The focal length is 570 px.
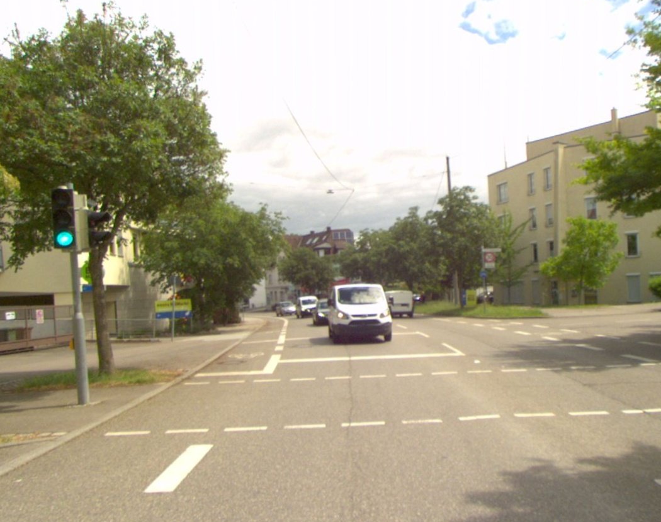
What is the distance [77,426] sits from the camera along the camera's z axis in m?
7.99

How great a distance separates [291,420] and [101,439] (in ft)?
7.85

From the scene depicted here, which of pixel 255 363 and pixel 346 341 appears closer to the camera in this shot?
pixel 255 363

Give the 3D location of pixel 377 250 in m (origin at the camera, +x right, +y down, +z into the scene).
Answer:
(5.25, -0.99, 59.95)

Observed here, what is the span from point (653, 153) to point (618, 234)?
29.5 metres

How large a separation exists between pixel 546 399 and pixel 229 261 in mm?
24538

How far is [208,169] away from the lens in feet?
40.9

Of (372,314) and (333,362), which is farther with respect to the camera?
(372,314)

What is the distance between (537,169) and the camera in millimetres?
46062

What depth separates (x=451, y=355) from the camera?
15.1 metres

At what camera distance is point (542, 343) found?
16977 mm

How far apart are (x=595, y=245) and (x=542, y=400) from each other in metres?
32.1

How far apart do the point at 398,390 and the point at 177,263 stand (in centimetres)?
2575

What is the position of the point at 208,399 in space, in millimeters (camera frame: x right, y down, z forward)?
(-2045, 2399, 9892)

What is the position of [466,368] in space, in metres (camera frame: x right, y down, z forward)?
(3.13, 2.42, 12.54)

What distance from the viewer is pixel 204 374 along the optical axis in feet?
44.3

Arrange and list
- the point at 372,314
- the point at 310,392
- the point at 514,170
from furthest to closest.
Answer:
the point at 514,170
the point at 372,314
the point at 310,392

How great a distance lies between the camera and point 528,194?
47.2 m

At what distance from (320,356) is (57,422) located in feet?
27.5

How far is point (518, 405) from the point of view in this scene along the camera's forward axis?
8.15 meters

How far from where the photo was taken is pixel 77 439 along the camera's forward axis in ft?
23.7

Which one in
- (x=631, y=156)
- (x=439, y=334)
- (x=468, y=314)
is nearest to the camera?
(x=631, y=156)

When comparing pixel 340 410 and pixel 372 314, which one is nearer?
pixel 340 410
